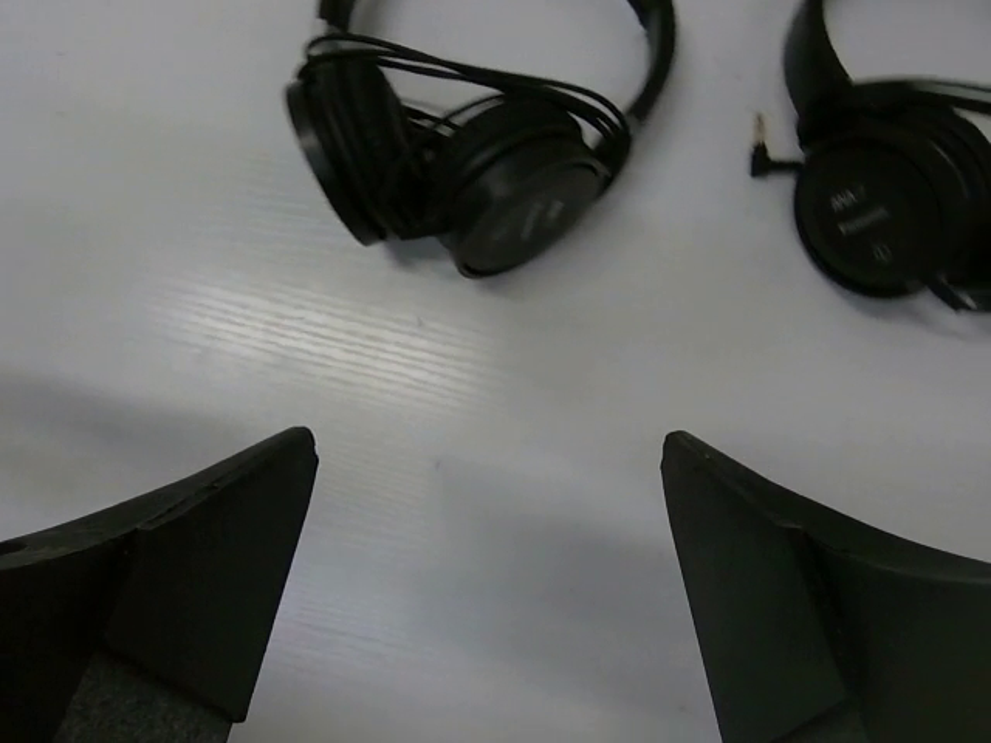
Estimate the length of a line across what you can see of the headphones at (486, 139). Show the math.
Physical size: about 12.2 cm
Endpoints: (299, 139), (630, 139)
Size in the image = 630 - 299 = 331 px
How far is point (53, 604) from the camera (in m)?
0.07
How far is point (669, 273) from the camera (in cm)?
26.1
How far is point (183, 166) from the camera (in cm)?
27.3
